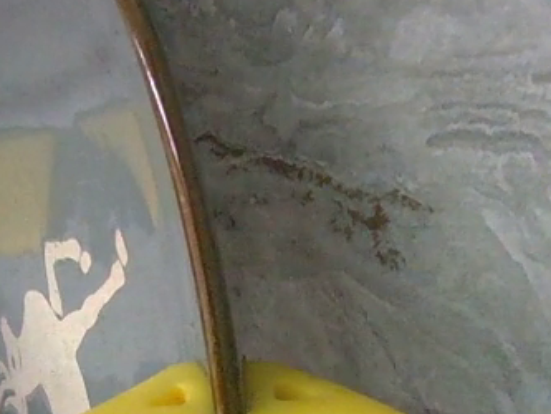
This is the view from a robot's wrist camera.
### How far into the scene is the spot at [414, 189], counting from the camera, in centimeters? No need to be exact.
about 11 cm

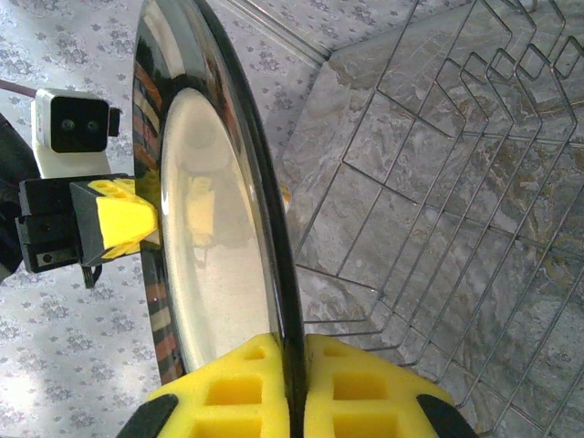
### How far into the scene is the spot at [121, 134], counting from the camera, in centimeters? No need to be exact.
about 67 cm

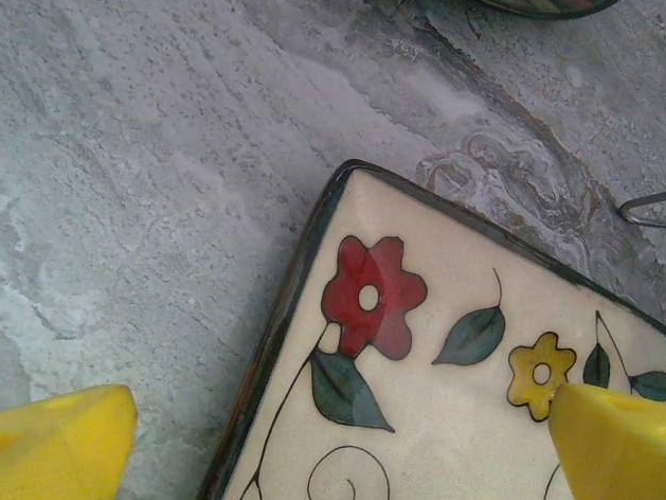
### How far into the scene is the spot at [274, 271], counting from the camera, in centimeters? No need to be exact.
about 14 cm

